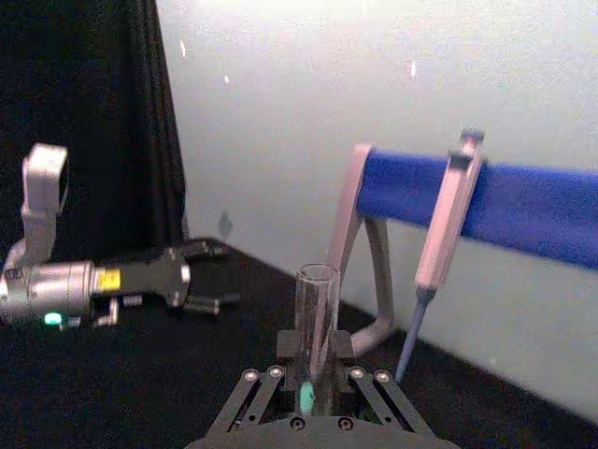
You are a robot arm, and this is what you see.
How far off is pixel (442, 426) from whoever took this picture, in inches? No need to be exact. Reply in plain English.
15 inches or so.
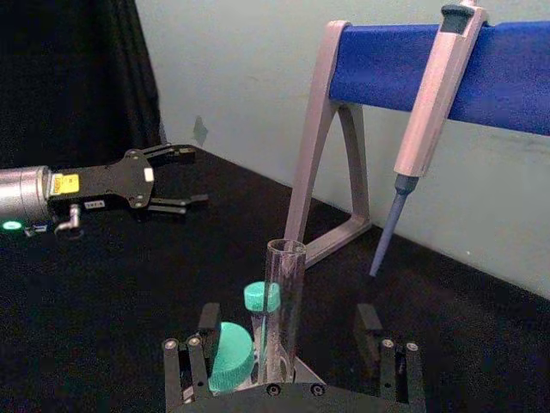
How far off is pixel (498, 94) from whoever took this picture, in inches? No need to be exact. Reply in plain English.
9 inches or so.
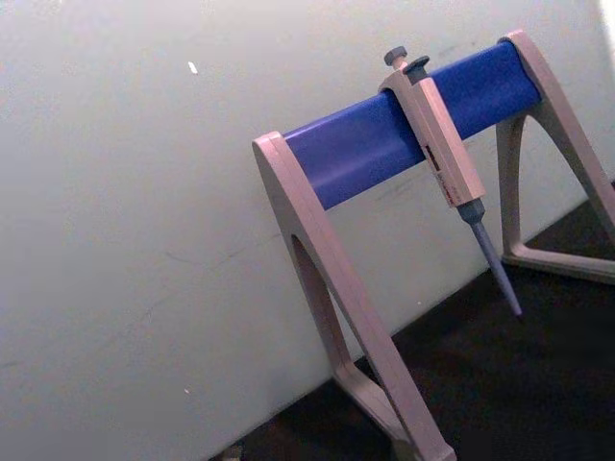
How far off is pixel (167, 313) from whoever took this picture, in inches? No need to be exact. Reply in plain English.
15 inches or so.
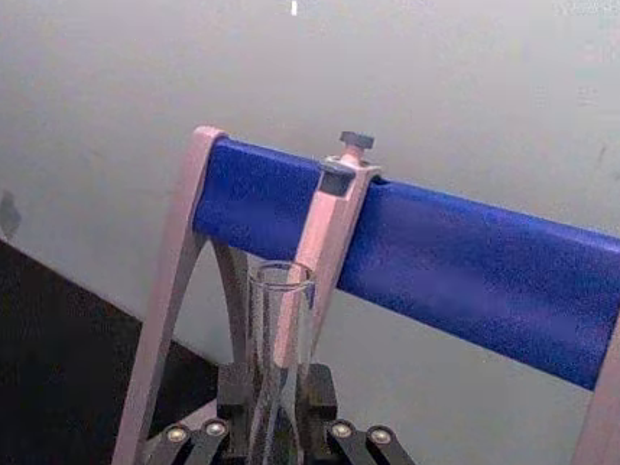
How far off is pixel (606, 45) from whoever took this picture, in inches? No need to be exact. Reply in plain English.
14 inches or so.
